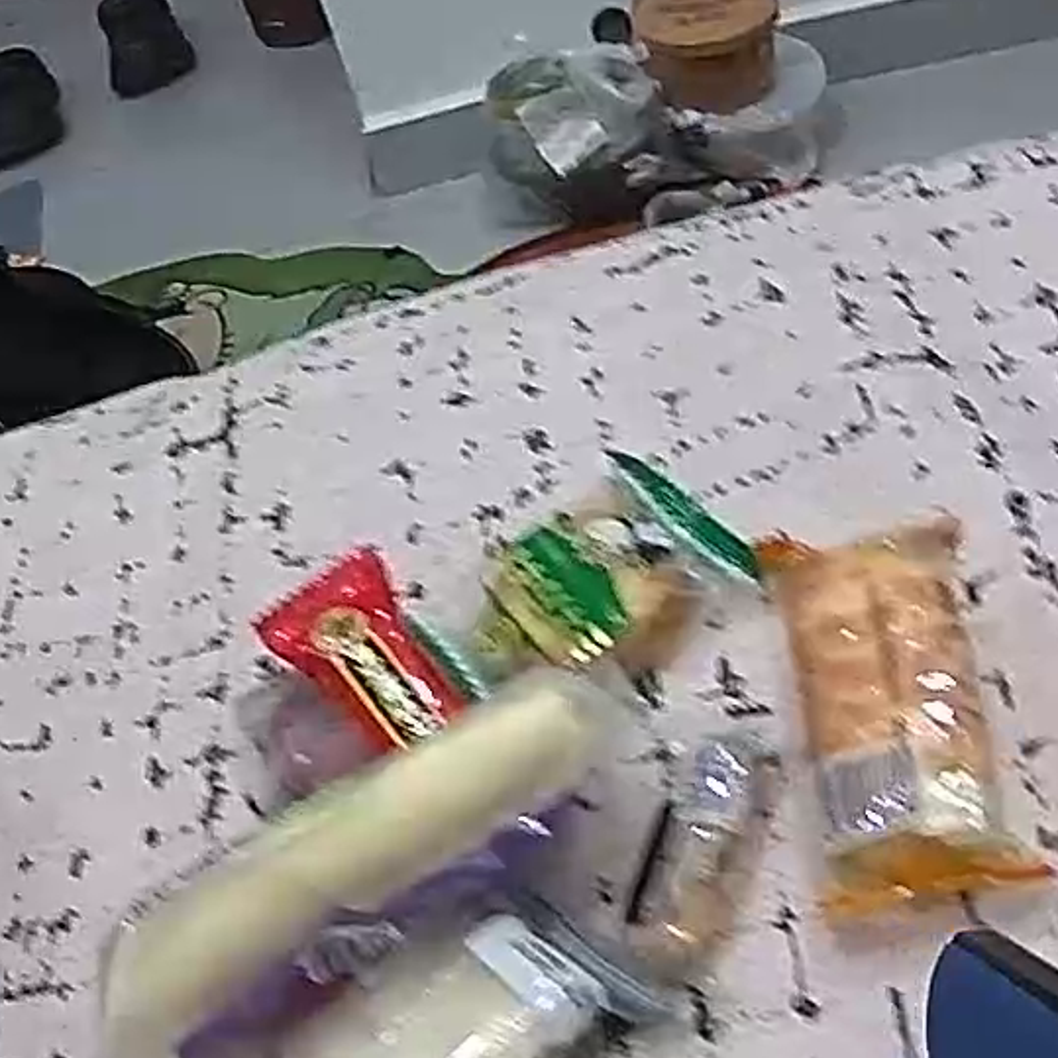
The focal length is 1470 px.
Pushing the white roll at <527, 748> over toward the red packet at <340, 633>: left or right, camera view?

left

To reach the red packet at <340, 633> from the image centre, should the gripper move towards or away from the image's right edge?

away from

